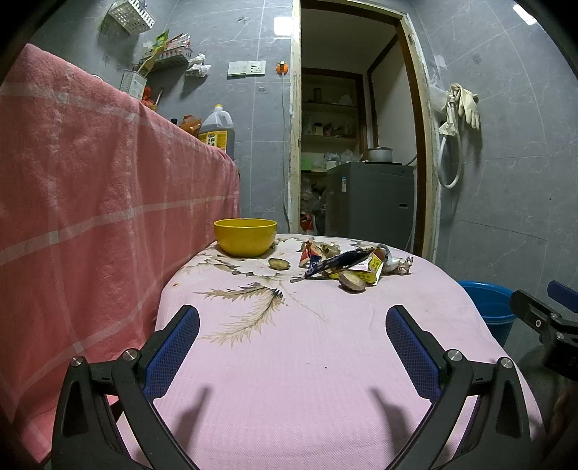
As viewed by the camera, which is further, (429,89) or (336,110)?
(336,110)

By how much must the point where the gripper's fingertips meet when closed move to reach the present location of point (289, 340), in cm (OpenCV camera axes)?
(-0.1, 4.9, 4.9)

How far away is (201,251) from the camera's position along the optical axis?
0.44m

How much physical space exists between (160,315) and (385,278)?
0.31m

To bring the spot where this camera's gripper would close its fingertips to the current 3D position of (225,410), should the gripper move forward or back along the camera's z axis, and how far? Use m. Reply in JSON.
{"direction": "back", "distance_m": 0.028}

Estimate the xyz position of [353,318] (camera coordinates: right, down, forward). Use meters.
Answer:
(0.065, 0.075, 0.209)

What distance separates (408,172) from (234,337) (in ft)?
4.85

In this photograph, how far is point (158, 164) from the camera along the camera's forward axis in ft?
0.80

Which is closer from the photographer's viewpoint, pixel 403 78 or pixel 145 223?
pixel 145 223

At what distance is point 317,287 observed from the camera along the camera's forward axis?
274mm

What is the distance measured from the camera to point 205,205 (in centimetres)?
45.2

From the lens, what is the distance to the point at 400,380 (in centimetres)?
12.1

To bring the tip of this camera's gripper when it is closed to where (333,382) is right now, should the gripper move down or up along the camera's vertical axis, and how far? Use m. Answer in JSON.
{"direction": "down", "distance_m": 0.060}

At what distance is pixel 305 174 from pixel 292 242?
5.326 feet

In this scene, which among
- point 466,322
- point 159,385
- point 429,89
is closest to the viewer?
point 159,385

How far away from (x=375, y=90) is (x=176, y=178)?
2.20 m

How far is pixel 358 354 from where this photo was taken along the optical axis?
0.514ft

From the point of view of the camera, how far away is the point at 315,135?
6.585 feet

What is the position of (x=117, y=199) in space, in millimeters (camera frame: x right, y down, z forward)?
(-169, -43, 166)

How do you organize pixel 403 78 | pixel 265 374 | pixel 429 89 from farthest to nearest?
pixel 403 78 > pixel 429 89 > pixel 265 374

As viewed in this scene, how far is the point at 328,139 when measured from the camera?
2.04 meters

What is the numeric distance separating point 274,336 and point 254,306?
0.179 feet

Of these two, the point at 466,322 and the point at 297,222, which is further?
the point at 297,222

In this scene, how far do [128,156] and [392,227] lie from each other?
1.41 m

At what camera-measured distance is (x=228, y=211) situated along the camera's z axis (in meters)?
0.63

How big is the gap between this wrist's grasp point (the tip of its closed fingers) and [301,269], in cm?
25.8

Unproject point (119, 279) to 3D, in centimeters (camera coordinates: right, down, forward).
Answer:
(-17.2, 3.6, 17.2)
